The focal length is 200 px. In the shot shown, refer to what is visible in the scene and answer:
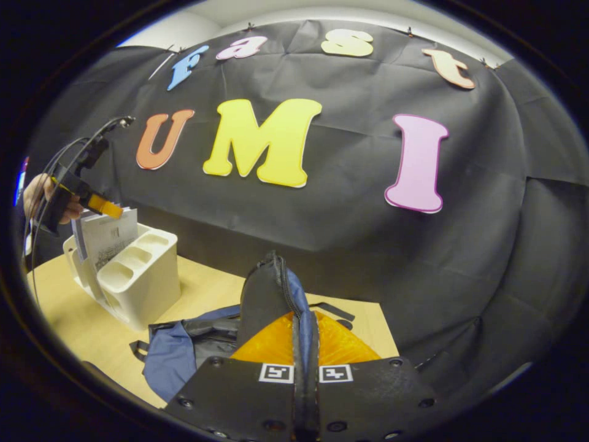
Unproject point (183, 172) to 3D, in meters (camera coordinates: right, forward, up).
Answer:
(-0.393, 0.625, 0.207)

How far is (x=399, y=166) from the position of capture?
0.439m

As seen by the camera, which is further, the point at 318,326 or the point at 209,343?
the point at 209,343

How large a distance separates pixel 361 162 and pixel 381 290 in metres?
0.428

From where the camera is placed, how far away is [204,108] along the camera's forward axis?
587 mm

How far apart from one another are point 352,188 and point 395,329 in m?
0.546

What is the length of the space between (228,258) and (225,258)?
12 millimetres

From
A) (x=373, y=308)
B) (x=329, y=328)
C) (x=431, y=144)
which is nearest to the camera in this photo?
(x=329, y=328)

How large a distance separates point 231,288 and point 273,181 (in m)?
0.384

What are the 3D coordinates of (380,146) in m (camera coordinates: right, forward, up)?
(0.218, 0.460, 0.225)

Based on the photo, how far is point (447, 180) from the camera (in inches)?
15.95

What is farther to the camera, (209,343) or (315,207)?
(315,207)

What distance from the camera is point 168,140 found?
628 millimetres

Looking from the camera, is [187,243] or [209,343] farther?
[187,243]

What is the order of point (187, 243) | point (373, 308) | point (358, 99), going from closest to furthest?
point (358, 99)
point (373, 308)
point (187, 243)

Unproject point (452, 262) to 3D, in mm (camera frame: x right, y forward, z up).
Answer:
(461, 443, -123)

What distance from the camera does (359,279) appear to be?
0.552 m

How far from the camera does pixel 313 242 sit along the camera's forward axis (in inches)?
21.25

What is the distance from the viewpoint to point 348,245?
0.521 m

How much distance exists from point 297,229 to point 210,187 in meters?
0.324

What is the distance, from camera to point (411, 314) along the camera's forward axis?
50.5 centimetres

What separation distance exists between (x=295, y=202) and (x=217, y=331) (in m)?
0.405

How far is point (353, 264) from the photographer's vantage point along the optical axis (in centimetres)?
53.8
